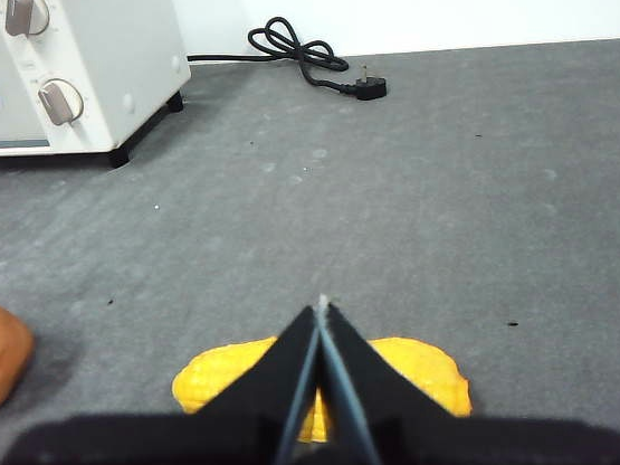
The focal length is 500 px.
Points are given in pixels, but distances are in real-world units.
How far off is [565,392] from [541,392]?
1.1 centimetres

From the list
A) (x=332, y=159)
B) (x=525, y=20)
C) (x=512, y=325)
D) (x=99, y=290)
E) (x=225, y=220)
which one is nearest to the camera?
(x=512, y=325)

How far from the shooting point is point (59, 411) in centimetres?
26.3

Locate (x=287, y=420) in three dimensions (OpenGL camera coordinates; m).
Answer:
(-0.003, -0.030, -0.081)

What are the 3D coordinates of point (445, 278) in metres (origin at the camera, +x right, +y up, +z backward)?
(0.085, -0.029, -0.315)

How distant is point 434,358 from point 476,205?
0.191 metres

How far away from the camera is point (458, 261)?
32.7cm

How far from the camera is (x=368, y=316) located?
0.295 meters

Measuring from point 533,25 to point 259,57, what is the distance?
14.90 inches

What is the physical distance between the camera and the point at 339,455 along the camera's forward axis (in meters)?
0.098

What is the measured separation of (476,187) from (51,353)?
31.7 centimetres

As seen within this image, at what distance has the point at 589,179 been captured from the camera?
0.388 meters

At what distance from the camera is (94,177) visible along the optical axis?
487mm

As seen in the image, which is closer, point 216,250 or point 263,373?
point 263,373

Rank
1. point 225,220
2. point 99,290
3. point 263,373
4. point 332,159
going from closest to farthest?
point 263,373
point 99,290
point 225,220
point 332,159

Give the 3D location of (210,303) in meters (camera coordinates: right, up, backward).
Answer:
(-0.063, -0.045, -0.321)

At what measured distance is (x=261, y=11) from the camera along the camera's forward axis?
71.0cm

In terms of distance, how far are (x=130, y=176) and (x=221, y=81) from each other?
26.9cm

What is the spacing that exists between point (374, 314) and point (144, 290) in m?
0.154

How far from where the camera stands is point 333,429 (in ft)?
0.342

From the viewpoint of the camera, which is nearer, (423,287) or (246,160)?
(423,287)

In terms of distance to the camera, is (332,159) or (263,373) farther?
(332,159)

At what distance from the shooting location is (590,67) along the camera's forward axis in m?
0.583
